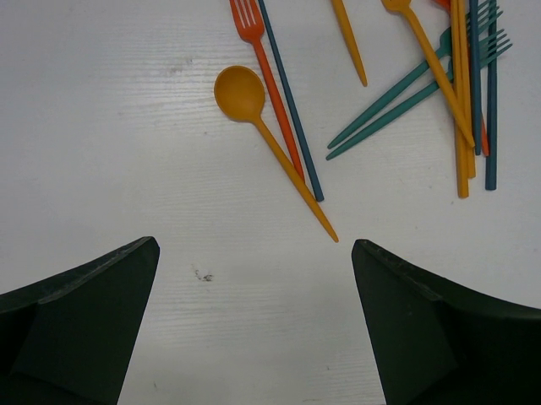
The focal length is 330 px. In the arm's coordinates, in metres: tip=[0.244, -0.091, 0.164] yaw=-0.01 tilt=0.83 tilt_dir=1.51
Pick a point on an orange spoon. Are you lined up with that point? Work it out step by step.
Orange spoon: at (241, 91)
Where the gripper would land if lowered straight down: (251, 218)
Gap right in the image ≈ -0.009 m
Gap up in the image ≈ 0.108 m
Image right, in the arm's axes = (cos(yaw), sin(yaw)) = (cos(-0.01), sin(-0.01)) = (1.000, -0.010)
Image up, in the arm's axes = (-sin(yaw), cos(yaw)) = (0.010, 1.000)
Move = gap right · image right + gap up · image up = -0.009 · (1.000, -0.010) + 0.108 · (0.010, 1.000) = (-0.008, 0.108) m
Target = tip + move = (0.244, -0.091) + (-0.008, 0.108) = (0.236, 0.017) m
Distance to move = √((-0.008)² + 0.108²) = 0.108 m
Lined up (within 0.02 m)? 0.108 ≥ 0.02, so no
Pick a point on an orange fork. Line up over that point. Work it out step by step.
Orange fork: at (252, 25)
Where the gripper would land if lowered straight down: (251, 218)
Gap right in the image ≈ -0.001 m
Gap up in the image ≈ 0.164 m
Image right, in the arm's axes = (cos(yaw), sin(yaw)) = (cos(-0.01), sin(-0.01)) = (1.000, -0.010)
Image up, in the arm's axes = (-sin(yaw), cos(yaw)) = (0.010, 1.000)
Move = gap right · image right + gap up · image up = -0.001 · (1.000, -0.010) + 0.164 · (0.010, 1.000) = (0.001, 0.164) m
Target = tip + move = (0.244, -0.091) + (0.001, 0.164) = (0.245, 0.073) m
Distance to move = √(0.001² + 0.164²) = 0.164 m
Lined up before moving (within 0.02 m)? 0.164 ≥ 0.02, so no
